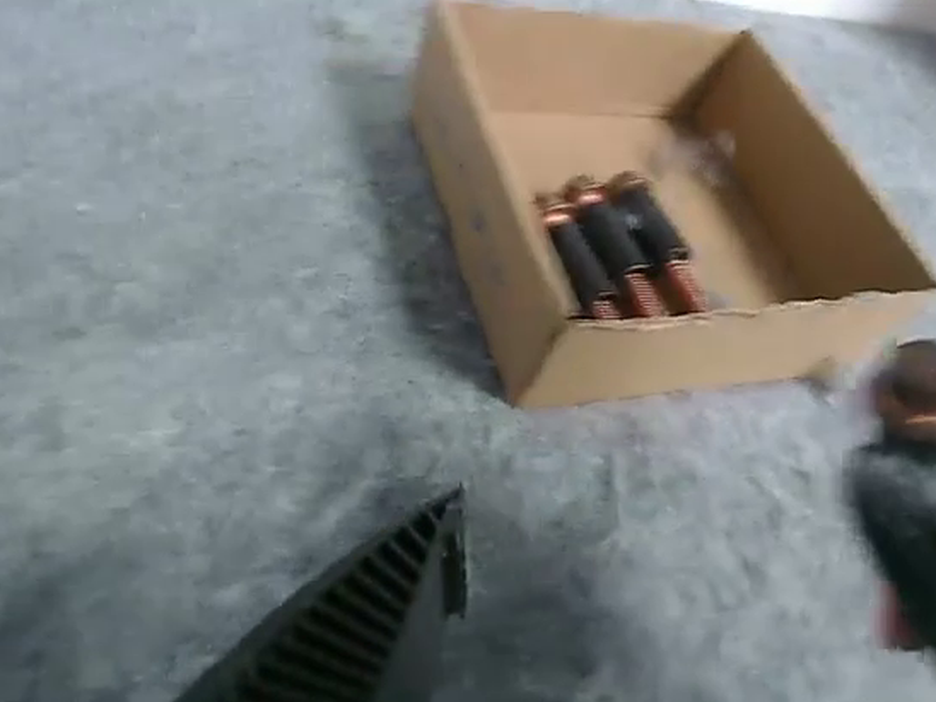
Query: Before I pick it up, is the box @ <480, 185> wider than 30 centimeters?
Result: nope
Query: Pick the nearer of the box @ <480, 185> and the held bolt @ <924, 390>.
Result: the held bolt
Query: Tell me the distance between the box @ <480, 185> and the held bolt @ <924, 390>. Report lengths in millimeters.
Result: approximately 168 millimeters
